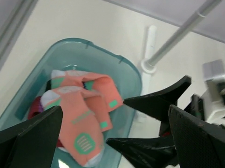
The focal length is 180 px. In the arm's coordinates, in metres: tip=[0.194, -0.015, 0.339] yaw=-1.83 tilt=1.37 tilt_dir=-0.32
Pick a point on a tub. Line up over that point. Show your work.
Tub: at (129, 81)
Where the gripper would land: (77, 155)
Error right in the picture ≈ 0.113 m
Error up in the picture ≈ 0.181 m
Picture right, in the arm's axes = (cos(yaw), sin(yaw)) = (cos(-1.83), sin(-1.83)) = (-0.256, -0.967)
Picture up, in the arm's axes = (-sin(yaw), cos(yaw)) = (0.967, -0.256)
Move = error right * picture right + error up * picture up = 0.113 * (-0.256, -0.967) + 0.181 * (0.967, -0.256) = (0.146, -0.156) m
Goal = tip + move = (0.194, -0.015) + (0.146, -0.156) = (0.340, -0.171) m
Distance to move = sqrt(0.146^2 + (-0.156)^2) = 0.214 m
Lined up already (within 0.02 m)? 0.214 >= 0.02, so no
